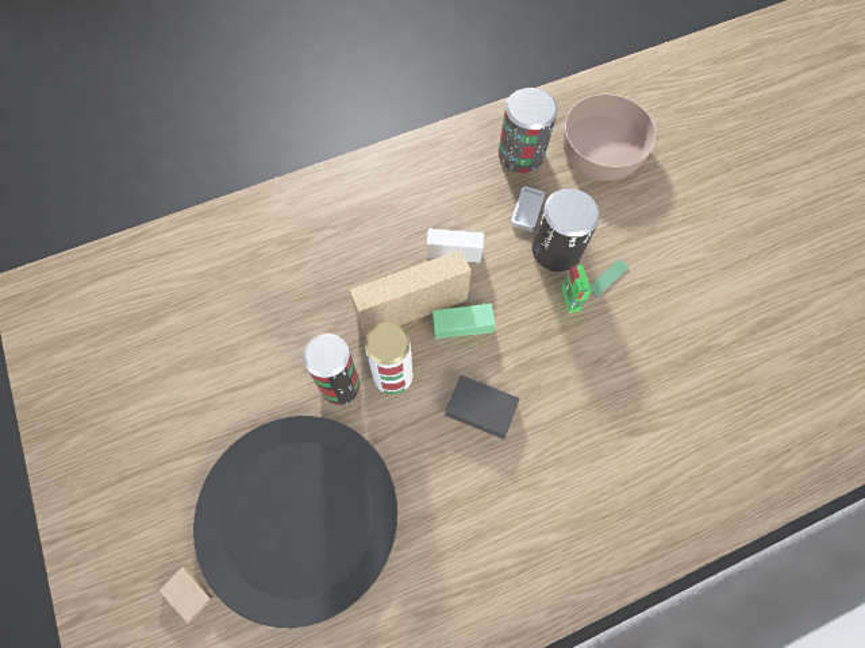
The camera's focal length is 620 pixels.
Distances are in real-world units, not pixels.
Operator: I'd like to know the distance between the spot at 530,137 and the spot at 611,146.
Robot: 17.4cm
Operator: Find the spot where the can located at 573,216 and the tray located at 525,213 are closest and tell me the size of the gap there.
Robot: 1.0cm
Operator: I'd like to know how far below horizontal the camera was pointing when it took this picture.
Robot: 68°
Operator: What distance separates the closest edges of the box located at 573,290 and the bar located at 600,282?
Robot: 2.1cm
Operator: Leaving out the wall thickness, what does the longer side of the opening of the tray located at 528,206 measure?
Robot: 6.0cm
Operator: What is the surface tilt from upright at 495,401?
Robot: 90°
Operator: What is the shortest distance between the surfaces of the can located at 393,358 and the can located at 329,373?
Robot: 1.9cm
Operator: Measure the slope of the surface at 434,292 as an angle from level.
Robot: 90°
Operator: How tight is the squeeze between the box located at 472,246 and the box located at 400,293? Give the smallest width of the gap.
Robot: 3.2cm
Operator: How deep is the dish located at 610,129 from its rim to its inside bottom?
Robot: 4.0cm
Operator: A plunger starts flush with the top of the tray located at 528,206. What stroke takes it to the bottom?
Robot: 0.8cm
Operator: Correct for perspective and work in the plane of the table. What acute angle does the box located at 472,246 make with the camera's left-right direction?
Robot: 5°
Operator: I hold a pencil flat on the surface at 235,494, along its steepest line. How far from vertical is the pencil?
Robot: 89°
